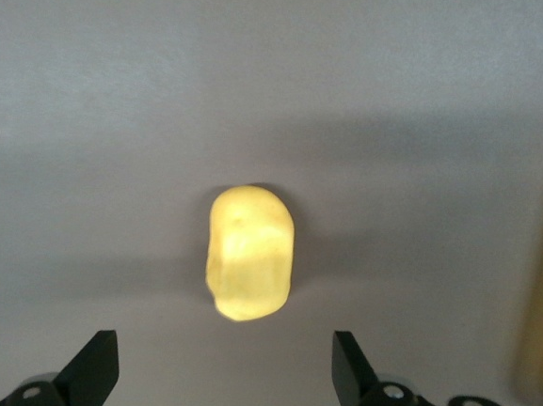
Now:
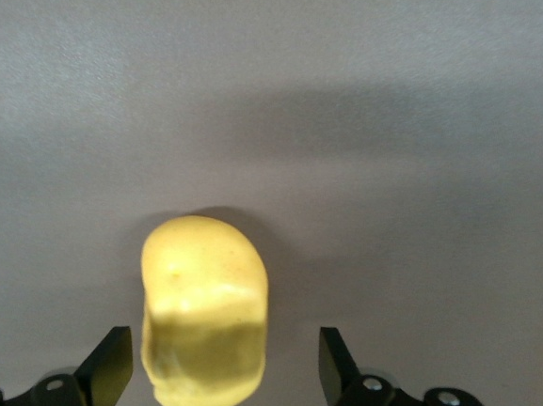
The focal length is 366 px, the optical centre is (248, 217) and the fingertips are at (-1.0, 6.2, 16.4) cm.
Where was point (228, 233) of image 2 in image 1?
[271, 196]
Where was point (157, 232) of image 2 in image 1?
[224, 194]
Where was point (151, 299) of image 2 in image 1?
[220, 235]
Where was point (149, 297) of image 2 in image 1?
[218, 234]
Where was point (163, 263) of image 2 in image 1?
[229, 212]
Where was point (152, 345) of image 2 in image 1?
[217, 267]
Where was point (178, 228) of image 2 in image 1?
[238, 191]
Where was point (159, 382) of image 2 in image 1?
[220, 294]
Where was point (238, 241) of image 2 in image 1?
[278, 201]
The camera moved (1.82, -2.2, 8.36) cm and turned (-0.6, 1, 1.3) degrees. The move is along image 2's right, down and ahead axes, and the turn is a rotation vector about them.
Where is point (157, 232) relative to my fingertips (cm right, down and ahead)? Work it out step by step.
Match in image 1: (224, 194)
Lens distortion: small
Without the rotation = (224, 194) rotated by (0.6, -1, -1.3) degrees = (217, 191)
Disparity in x = 217 - 157 = 60 px
Pixels from centre = 217 - 248 = -31 px
Depth = (focal length · move right - pixels from centre · move ahead) / disparity = (366 · 1.82 - (-31) · 8.36) / 60 = (666.12 - (-259.16)) / 60 = 925.28 / 60 = 15.4 cm
Right of the camera = (x - centre x) · depth / focal length = (157 - 248) · 15.4 / 366 = -3.8 cm
Down from the camera = (y - centre y) · depth / focal length = (232 - 217) · 15.4 / 366 = 0.6 cm
From the fingertips = (right, down, depth) - fingertips = (-3.8, 0.6, 15.4) - (-1.0, 6.2, 16.4) = (-2.8, -5.6, -1.0) cm
Between the fingers? no
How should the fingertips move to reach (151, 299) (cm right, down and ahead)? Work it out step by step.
Match in image 1: (220, 235)
Lens distortion: small
Without the rotation = (220, 235) rotated by (0.6, -1, -1.3) degrees = (214, 232)
Disparity in y = 232 - 299 = -67 px
Pixels from centre = 232 - 217 = 15 px
Depth = (focal length · move down - pixels from centre · move ahead) / disparity = (366 · (-2.2) - 15 · 8.36) / (-67) = (-805.2 - 125.4) / (-67) = -930.6 / (-67) = 13.9 cm
Right of the camera = (x - centre x) · depth / focal length = (151 - 248) · 13.9 / 366 = -3.7 cm
Down from the camera = (y - centre y) · depth / focal length = (299 - 217) · 13.9 / 366 = 3.1 cm
From the fingertips = (right, down, depth) - fingertips = (-3.7, 3.1, 13.9) - (-1.0, 6.2, 16.4) = (-2.7, -3.1, -2.5) cm
Between the fingers? no
